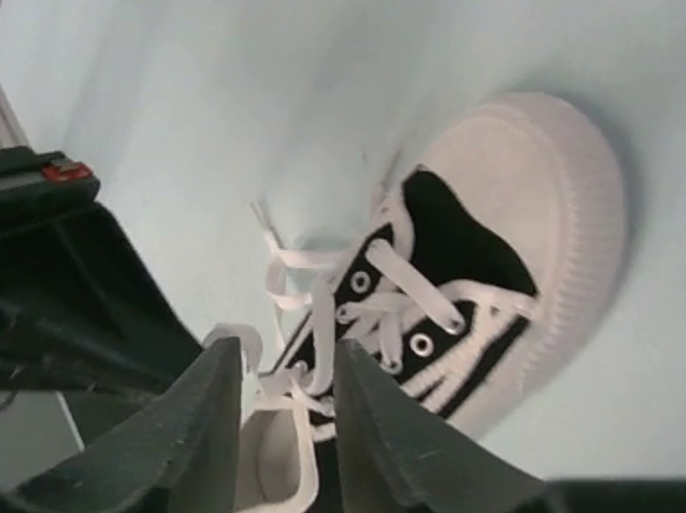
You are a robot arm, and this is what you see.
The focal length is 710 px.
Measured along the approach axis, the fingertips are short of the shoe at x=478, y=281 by 8.5 centimeters.
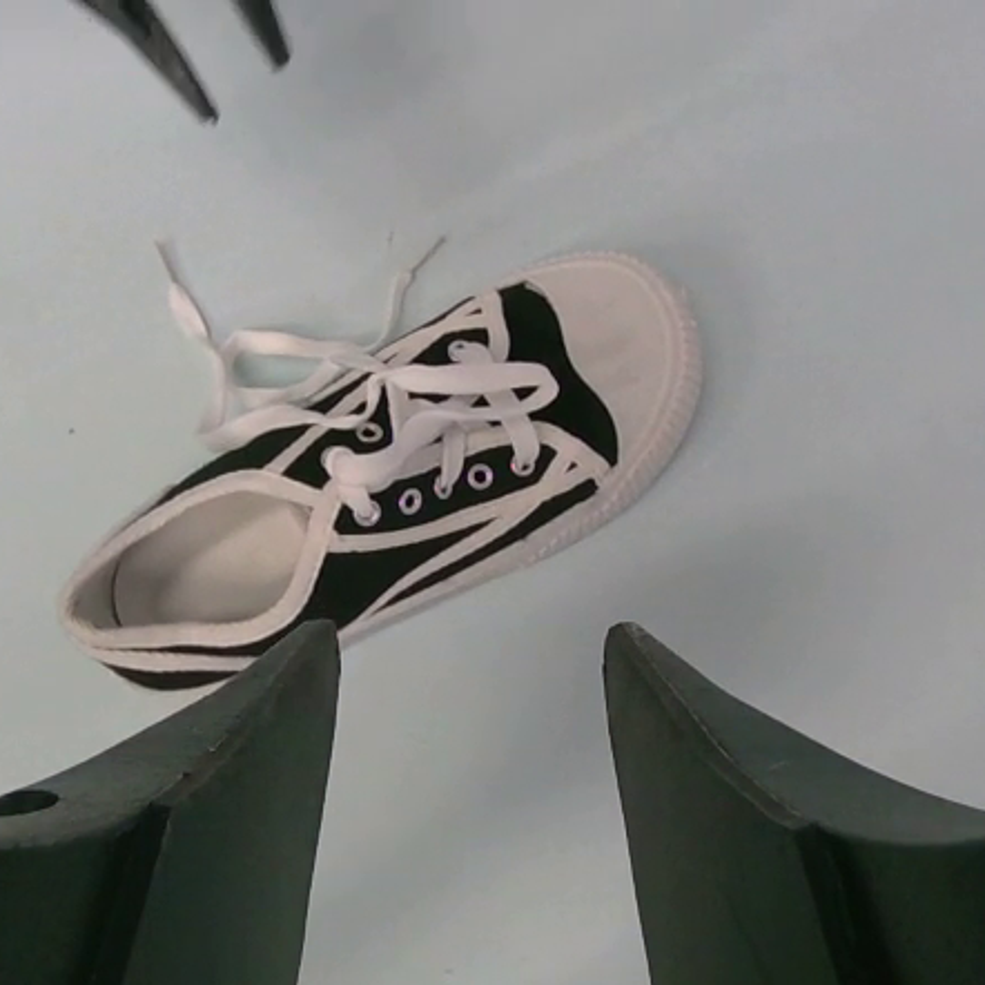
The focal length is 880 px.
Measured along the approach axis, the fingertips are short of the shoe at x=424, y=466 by 11.6 centimeters.
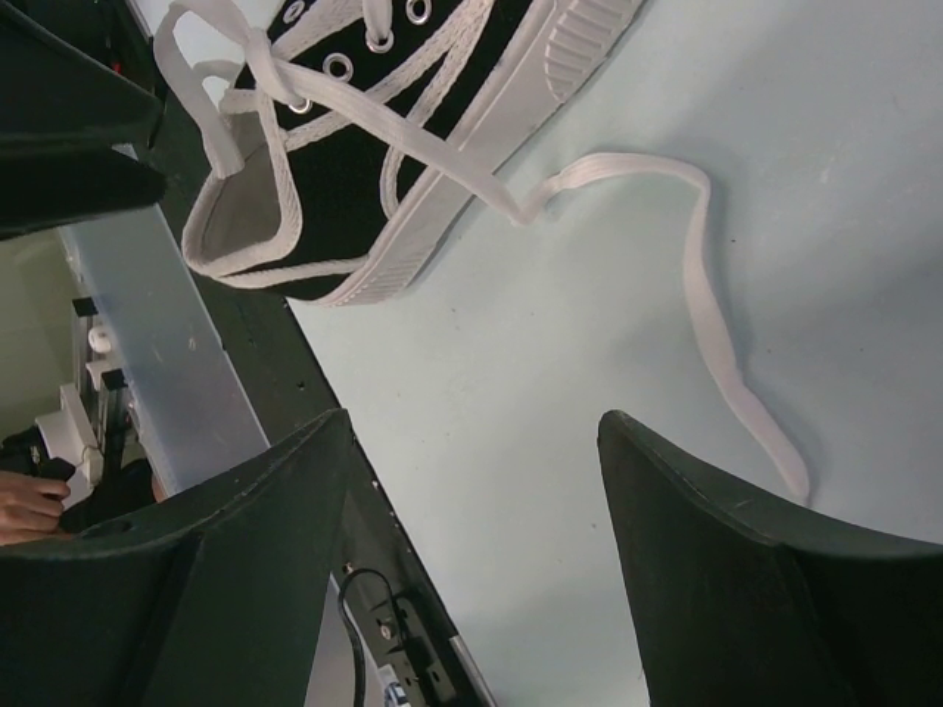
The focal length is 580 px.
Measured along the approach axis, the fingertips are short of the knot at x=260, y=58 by 9.3 centimeters.
